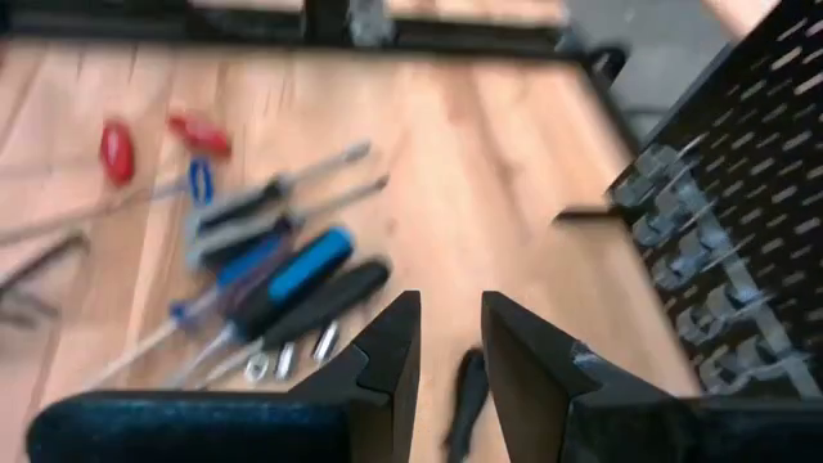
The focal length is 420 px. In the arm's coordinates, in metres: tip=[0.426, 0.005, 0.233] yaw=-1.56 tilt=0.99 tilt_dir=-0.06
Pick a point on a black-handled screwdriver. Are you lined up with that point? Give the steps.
Black-handled screwdriver: pixel (466, 385)
Going straight down, the gripper lands at: (389, 450)
Error right in the picture ≈ 0.055 m
Error up in the picture ≈ 0.043 m
Picture right, in the arm's axes = (cos(yaw), sin(yaw)) = (cos(-1.56), sin(-1.56)) = (0.011, -1.000)
Picture up, in the arm's axes = (-sin(yaw), cos(yaw)) = (1.000, 0.011)
Move = error right * picture right + error up * picture up = 0.055 * (0.011, -1.000) + 0.043 * (1.000, 0.011) = (0.044, -0.055) m
Goal = tip + move = (0.426, 0.005) + (0.044, -0.055) = (0.470, -0.050) m
Distance to move = sqrt(0.044^2 + (-0.055)^2) = 0.070 m
Lined up (within 0.02 m)? 0.070 >= 0.02, so no
